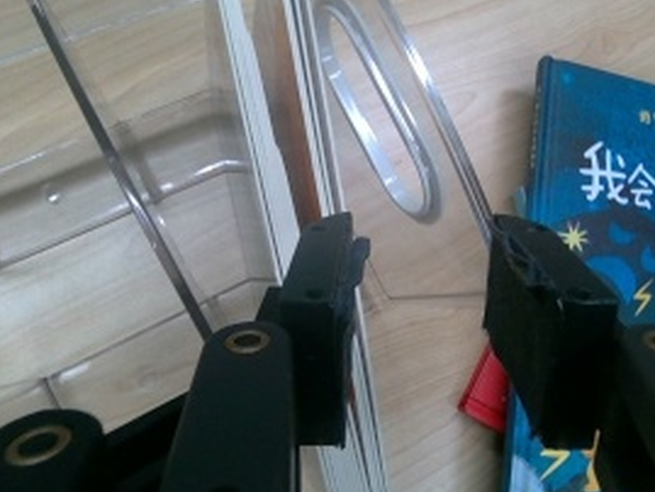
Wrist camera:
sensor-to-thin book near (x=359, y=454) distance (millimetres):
139
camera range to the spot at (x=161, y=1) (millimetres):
284
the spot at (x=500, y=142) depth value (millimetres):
306
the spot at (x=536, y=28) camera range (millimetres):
320
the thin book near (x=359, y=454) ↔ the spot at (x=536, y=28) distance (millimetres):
290
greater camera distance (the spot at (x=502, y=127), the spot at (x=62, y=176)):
spot at (x=502, y=127)
